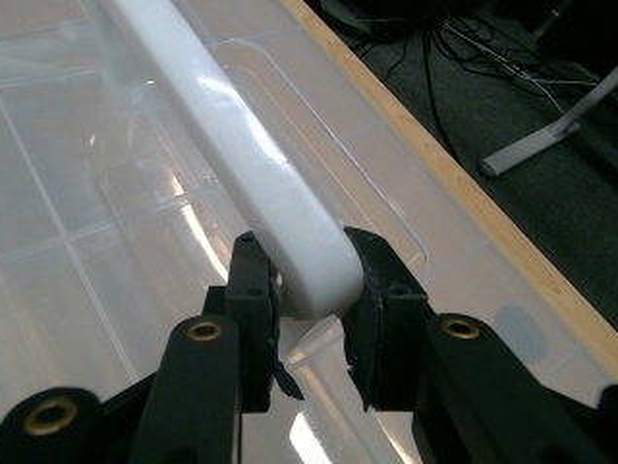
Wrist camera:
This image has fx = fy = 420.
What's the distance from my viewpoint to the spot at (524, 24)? About 185.3cm.
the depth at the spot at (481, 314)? About 36.5cm.
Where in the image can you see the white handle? (250, 163)
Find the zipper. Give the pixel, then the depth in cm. Zipper not visible.
